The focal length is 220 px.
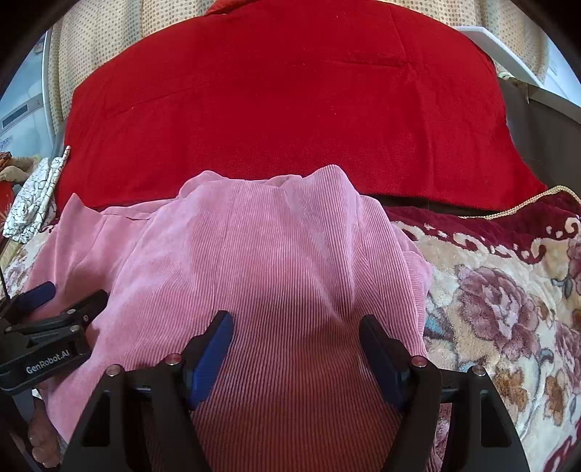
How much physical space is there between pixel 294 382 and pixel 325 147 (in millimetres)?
318

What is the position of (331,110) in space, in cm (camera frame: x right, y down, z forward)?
(5.9, -23.4, 30.2)

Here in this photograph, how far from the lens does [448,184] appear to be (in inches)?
11.37

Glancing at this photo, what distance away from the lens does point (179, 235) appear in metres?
0.156

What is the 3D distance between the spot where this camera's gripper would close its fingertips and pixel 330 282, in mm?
29

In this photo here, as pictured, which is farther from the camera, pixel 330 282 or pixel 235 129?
pixel 235 129

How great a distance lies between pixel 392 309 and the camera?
0.113m

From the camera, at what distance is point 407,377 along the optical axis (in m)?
0.064

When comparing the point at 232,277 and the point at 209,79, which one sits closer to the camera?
the point at 232,277

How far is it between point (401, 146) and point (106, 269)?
417mm

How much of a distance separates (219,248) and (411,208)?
274 millimetres

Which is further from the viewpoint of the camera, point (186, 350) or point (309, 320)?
point (309, 320)

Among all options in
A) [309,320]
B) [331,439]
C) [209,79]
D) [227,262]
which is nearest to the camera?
[331,439]

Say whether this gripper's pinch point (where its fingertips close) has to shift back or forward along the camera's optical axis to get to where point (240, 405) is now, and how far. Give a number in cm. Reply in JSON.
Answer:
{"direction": "back", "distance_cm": 4.3}

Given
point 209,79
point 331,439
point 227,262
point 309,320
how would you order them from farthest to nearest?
point 209,79
point 227,262
point 309,320
point 331,439

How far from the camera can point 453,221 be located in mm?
271

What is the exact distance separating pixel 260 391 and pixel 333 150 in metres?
0.324

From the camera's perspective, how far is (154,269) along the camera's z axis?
13.3cm

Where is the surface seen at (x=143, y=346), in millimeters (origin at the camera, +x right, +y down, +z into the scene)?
(-83, 50, 95)

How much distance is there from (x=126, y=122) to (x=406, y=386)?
0.627 meters

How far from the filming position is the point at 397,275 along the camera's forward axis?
124mm

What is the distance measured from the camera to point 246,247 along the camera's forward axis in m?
0.148

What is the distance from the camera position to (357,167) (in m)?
0.308

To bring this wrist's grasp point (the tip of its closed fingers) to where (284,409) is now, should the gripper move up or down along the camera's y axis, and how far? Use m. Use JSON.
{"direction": "down", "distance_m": 0.034}

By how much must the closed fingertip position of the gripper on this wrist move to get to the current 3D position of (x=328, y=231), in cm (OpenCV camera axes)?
(2.1, -5.3, 1.8)

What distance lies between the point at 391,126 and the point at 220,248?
320 millimetres

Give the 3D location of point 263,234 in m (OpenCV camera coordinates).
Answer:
(-0.022, -0.015, 0.156)
